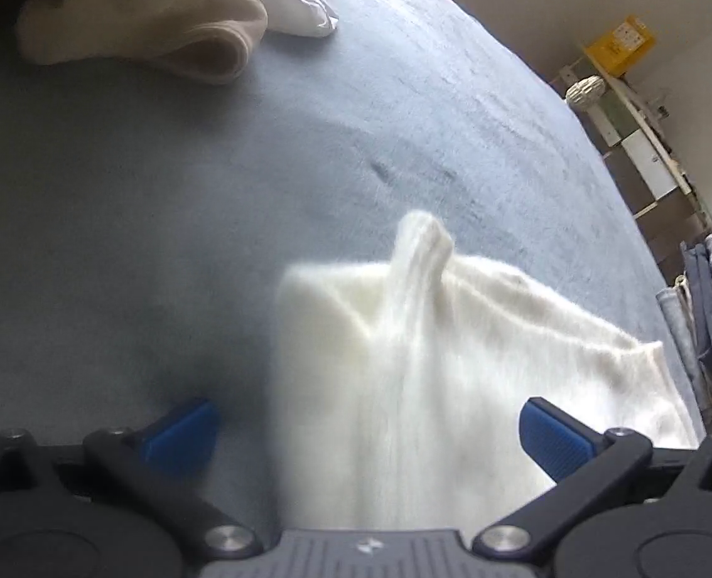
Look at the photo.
Input: Pixel [203, 453] nearer to the lens than pixel [355, 59]?
[A] No
[B] Yes
Output: [B] Yes
Input: Is pixel [707, 258] nearer to the camera than pixel [155, 53], or the other way round?
[A] pixel [155, 53]
[B] pixel [707, 258]
Output: [A] pixel [155, 53]
Input: distance camera pixel [41, 442]
[A] 411 millimeters
[B] 200 millimeters
[C] 47 millimeters
[D] 97 millimeters
Output: [D] 97 millimeters
Input: Let me know the depth of pixel [478, 0].
[A] 1492 millimeters
[B] 736 millimeters
Output: [A] 1492 millimeters
Input: What distance separates pixel [41, 442] from pixel [311, 217]?
[A] 145 millimeters
[B] 84 millimeters
Output: [A] 145 millimeters
Input: So how far away from us is pixel [311, 217] in this picture?
[A] 401 millimeters
[B] 207 millimeters
[C] 777 millimeters
Output: [B] 207 millimeters
